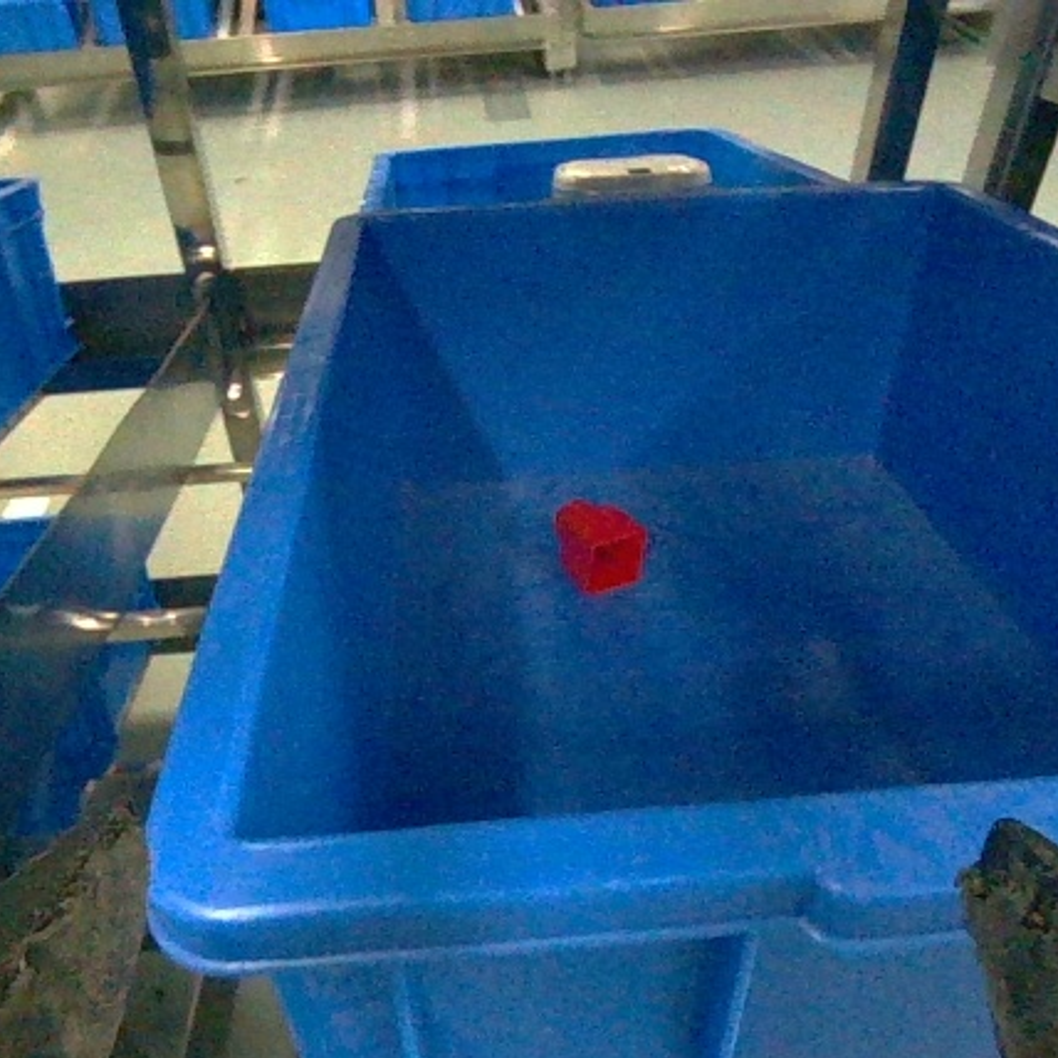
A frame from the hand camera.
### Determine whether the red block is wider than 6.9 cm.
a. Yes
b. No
b

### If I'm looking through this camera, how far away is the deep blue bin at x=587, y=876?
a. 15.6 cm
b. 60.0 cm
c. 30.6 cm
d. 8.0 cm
a

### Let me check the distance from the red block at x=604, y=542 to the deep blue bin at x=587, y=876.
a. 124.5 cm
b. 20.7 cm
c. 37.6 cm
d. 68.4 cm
c

